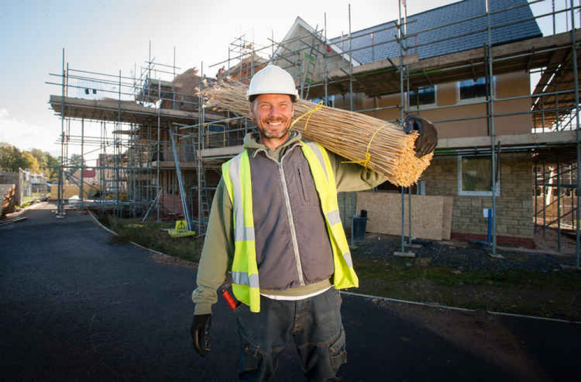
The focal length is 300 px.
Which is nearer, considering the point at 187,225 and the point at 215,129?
the point at 187,225

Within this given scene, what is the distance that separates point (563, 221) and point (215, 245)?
58.2ft

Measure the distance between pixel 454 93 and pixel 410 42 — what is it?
3.26 m

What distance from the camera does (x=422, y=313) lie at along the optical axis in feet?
14.0

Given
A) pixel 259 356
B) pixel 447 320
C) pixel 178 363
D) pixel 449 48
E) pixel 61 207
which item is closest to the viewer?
pixel 259 356

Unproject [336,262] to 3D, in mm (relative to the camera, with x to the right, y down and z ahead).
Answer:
(270, 418, 1780)

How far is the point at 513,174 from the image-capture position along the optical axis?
8875 mm

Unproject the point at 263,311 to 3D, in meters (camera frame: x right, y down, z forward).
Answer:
(-0.15, 0.67, 1.70)

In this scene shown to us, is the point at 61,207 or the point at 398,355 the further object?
the point at 61,207

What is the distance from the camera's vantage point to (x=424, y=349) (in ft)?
11.0

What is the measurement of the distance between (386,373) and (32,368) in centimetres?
348

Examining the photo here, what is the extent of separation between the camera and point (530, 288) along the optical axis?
5410 millimetres

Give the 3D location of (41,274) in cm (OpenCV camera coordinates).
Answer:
(-511, 170, 625)

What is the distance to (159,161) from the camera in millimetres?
15922

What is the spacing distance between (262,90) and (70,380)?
126 inches

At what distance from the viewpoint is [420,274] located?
631 cm

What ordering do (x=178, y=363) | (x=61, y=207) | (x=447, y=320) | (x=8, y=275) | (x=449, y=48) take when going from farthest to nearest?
(x=61, y=207) > (x=449, y=48) > (x=8, y=275) > (x=447, y=320) > (x=178, y=363)

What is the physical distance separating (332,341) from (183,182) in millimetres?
16821

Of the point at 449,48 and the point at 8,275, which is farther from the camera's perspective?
the point at 449,48

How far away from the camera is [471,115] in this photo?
31.3ft

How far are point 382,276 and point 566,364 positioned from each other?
324cm

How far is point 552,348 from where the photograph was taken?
11.0 ft

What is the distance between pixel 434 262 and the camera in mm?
7281
